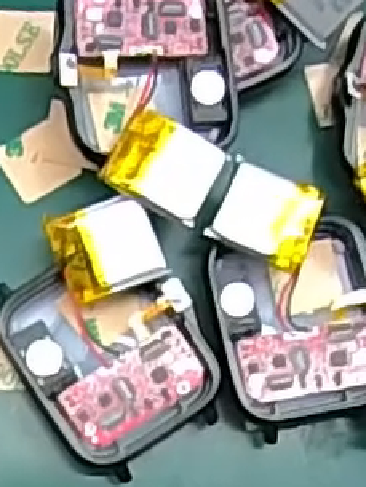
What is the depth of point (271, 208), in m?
0.22
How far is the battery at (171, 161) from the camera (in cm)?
21.1
